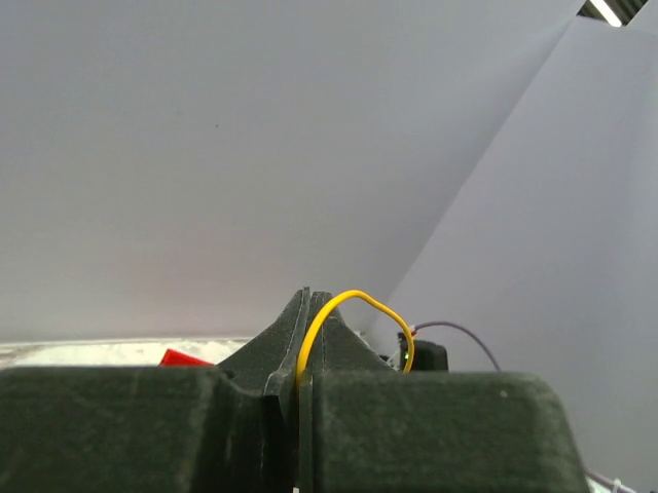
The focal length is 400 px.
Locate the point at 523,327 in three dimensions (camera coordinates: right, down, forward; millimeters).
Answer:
(416, 164, 866)

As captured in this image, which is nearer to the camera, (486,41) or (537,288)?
(486,41)

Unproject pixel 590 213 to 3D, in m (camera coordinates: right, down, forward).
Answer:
(0.508, -0.075, 0.782)

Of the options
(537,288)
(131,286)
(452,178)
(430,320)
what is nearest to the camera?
(131,286)

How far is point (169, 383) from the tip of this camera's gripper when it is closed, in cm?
11.6

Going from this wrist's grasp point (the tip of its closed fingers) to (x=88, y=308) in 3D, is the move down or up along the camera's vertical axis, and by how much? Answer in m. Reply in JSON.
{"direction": "down", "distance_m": 0.090}

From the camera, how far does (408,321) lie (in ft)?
3.684

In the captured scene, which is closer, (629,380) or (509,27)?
(629,380)

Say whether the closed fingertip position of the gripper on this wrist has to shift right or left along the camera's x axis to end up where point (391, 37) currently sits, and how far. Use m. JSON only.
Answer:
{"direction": "right", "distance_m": 0.110}

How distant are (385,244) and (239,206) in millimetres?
412

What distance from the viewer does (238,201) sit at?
76.2cm

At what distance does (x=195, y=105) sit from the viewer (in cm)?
62.4

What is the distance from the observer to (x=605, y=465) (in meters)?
0.724

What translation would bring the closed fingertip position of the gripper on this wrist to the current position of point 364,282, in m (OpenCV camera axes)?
(0.095, 0.066, 0.941)

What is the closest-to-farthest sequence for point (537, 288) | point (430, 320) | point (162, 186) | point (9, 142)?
point (9, 142)
point (162, 186)
point (537, 288)
point (430, 320)

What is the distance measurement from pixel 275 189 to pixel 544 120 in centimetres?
60.5

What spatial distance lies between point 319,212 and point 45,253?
500 mm

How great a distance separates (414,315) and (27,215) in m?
0.887

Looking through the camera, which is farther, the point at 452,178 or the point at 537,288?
the point at 452,178

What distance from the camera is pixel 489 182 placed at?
0.965 metres

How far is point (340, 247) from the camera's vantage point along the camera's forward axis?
0.962 m

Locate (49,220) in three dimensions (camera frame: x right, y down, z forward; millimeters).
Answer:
(-446, -49, 630)

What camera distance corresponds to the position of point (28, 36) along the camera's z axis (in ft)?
1.606

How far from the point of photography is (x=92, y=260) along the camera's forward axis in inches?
27.67

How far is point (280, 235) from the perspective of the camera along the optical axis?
85.7cm

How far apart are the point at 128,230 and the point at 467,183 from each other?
2.556 ft

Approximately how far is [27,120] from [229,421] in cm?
67.3
